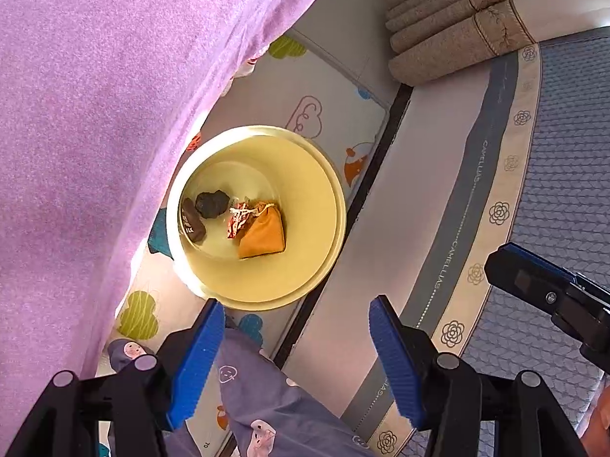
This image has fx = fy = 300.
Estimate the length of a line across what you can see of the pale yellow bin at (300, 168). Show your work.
True span ~ 28.3 cm
Edges: (253, 310), (262, 125)
Apparent span = sqrt((262 - 253)**2 + (310 - 125)**2) = 185 px
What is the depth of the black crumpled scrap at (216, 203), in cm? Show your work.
True span ~ 7.4 cm
Edges: (196, 207), (229, 202)
Apparent span = sqrt((229 - 196)**2 + (207 - 202)**2) = 33 px
Depth = focal length * true span / apparent span = 300 * 7.4 / 33 = 67.3 cm
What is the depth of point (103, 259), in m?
0.182
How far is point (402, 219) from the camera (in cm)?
60.3
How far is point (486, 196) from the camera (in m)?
0.419
